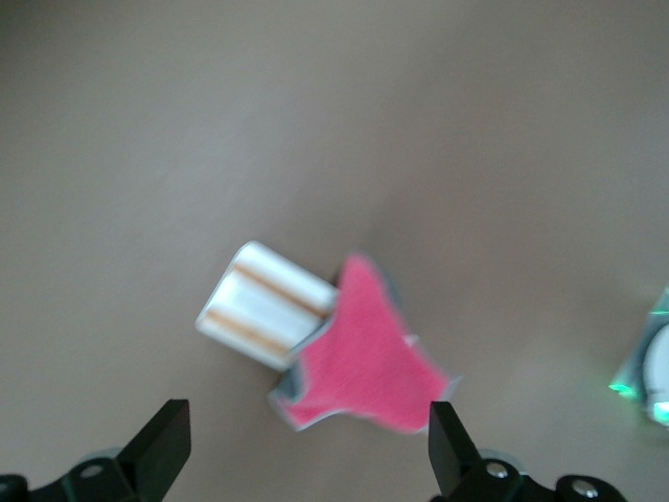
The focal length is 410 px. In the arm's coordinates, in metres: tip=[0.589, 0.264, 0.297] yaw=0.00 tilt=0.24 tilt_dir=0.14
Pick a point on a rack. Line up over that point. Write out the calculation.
Rack: at (266, 302)
Spot straight below the gripper: (267, 298)
Gap right in the picture ~ -0.002 m
Gap up in the picture ~ -0.005 m
Picture right, in the arm's axes = (cos(yaw), sin(yaw)) = (cos(0.00), sin(0.00)) = (1.000, 0.000)
Picture up, in the arm's axes = (-sin(yaw), cos(yaw)) = (0.000, 1.000)
Move = gap right * picture right + gap up * picture up = -0.002 * (1.000, 0.000) + (-0.005) * (0.000, 1.000) = (-0.002, -0.005) m
New position = tip + move = (0.589, 0.264) + (-0.002, -0.005) = (0.587, 0.259) m
Distance to move = sqrt((-0.002)**2 + (-0.005)**2) = 0.005 m
Already lined up (within 0.02 m)? 0.005 < 0.02, so yes
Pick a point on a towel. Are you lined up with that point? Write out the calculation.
Towel: at (364, 361)
Spot straight below the gripper: (267, 298)
Gap right in the picture ~ 0.085 m
Gap up in the picture ~ -0.054 m
Picture right, in the arm's axes = (cos(yaw), sin(yaw)) = (cos(0.00), sin(0.00)) = (1.000, 0.000)
Picture up, in the arm's axes = (-sin(yaw), cos(yaw)) = (0.000, 1.000)
Move = gap right * picture right + gap up * picture up = 0.085 * (1.000, 0.000) + (-0.054) * (0.000, 1.000) = (0.085, -0.054) m
New position = tip + move = (0.589, 0.264) + (0.085, -0.054) = (0.674, 0.210) m
Distance to move = sqrt(0.085**2 + (-0.054)**2) = 0.101 m
Lined up (within 0.02 m)? 0.101 >= 0.02, so no
